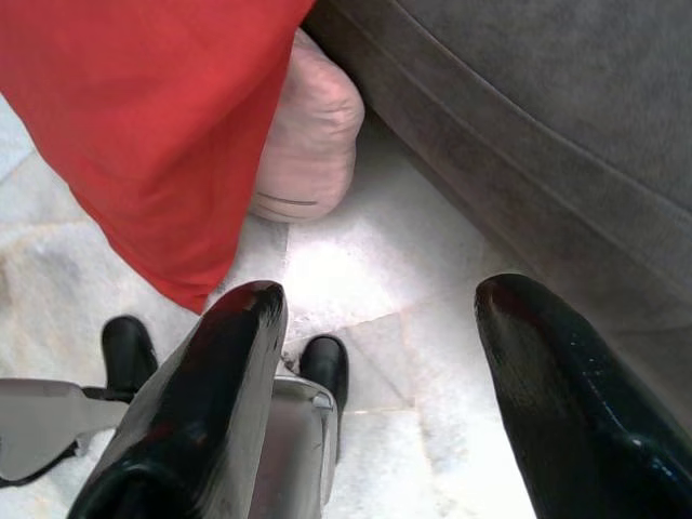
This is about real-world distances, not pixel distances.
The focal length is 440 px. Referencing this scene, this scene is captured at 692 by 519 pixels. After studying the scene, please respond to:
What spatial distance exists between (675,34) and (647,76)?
0.76 inches

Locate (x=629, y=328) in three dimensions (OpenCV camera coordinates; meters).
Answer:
(0.207, 0.055, 0.316)

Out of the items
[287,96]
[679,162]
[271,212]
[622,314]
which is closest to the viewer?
[679,162]

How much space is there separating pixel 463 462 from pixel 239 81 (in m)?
0.58

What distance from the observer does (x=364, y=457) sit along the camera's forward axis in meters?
0.62

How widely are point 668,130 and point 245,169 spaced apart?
1.067ft

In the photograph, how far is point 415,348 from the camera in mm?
632

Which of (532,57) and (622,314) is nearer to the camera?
(532,57)

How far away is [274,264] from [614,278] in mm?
464

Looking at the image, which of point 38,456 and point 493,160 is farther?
point 38,456

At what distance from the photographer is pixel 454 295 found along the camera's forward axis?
63.6 cm

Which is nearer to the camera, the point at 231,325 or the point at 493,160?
the point at 231,325

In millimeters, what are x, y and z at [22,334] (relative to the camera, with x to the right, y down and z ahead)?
(-493, 125, 662)

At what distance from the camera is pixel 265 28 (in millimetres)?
251

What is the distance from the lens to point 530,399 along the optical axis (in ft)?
0.25

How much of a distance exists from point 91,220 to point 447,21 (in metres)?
0.62

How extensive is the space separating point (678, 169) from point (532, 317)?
208 mm

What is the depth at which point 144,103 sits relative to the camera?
0.32 m

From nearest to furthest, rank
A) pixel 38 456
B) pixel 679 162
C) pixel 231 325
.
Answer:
pixel 231 325, pixel 679 162, pixel 38 456

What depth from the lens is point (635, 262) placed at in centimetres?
26.4

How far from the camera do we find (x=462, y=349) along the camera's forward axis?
629 millimetres

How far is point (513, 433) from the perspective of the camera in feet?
0.28

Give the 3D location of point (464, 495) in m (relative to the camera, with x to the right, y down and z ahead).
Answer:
(0.167, 0.342, 0.611)
